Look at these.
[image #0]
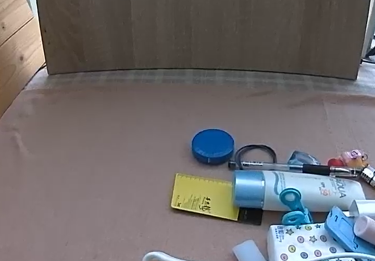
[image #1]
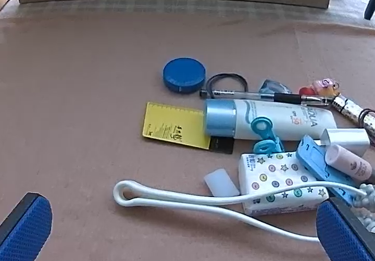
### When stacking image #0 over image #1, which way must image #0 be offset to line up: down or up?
up

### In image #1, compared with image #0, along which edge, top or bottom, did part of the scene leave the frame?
top

